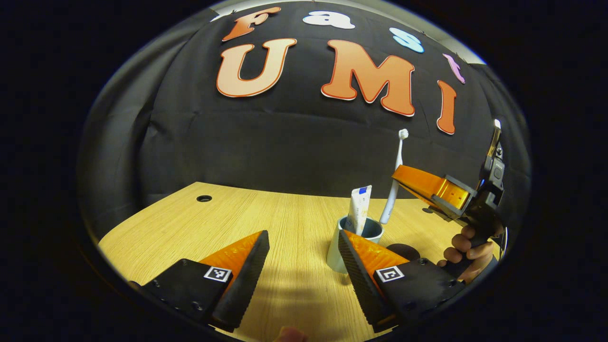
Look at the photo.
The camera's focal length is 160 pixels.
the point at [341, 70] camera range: 41.3 centimetres
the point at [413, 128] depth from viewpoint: 47.9 centimetres
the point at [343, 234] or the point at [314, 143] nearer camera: the point at [343, 234]
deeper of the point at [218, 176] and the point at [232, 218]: the point at [218, 176]
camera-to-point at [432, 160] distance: 52.0 centimetres
